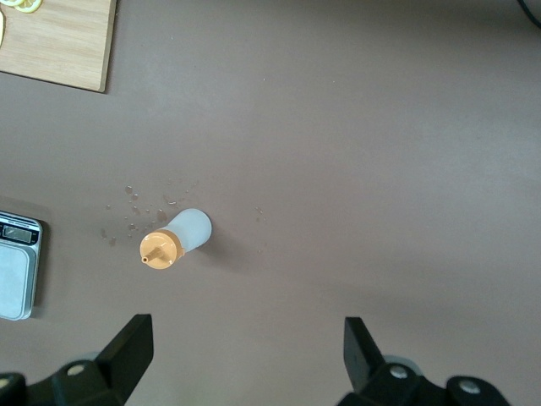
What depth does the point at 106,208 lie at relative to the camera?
0.61m

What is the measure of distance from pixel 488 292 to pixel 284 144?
1.485 ft

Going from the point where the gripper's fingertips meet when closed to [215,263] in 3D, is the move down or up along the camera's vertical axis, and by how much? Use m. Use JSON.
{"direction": "down", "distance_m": 0.051}

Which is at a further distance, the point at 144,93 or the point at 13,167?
the point at 13,167

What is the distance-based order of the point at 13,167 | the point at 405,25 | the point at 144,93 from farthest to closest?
the point at 13,167, the point at 144,93, the point at 405,25

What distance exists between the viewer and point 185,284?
0.62 meters

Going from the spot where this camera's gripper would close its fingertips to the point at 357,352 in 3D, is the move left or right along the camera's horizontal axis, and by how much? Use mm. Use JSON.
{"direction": "right", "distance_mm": 43}

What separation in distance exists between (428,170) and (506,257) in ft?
0.69

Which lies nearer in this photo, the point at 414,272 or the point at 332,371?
the point at 414,272

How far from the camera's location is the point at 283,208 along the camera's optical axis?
1.936ft

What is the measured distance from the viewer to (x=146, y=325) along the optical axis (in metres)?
0.14

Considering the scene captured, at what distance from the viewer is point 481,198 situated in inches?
22.14

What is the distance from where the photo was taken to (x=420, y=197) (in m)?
0.57

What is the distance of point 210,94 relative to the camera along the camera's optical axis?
1.874 ft

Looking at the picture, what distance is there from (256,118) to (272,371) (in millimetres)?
482

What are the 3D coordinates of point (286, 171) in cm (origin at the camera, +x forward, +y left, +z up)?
(58.0, -2.5, 5.9)

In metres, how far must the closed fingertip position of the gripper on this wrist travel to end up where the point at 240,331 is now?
0.50

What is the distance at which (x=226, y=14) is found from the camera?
0.55 m

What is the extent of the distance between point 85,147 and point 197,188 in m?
0.22

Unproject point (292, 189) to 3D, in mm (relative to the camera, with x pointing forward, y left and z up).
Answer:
(584, -35, 26)

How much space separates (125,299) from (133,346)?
1.884ft

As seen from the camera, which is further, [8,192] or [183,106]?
[8,192]

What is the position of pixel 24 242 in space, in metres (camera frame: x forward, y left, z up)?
(0.612, 0.468, -0.072)

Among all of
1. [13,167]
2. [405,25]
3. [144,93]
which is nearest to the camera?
[405,25]

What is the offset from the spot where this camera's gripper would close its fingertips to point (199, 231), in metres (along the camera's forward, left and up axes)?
(0.381, 0.112, 0.015)

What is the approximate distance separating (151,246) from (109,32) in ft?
1.29

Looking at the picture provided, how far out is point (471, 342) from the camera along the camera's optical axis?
1.965ft
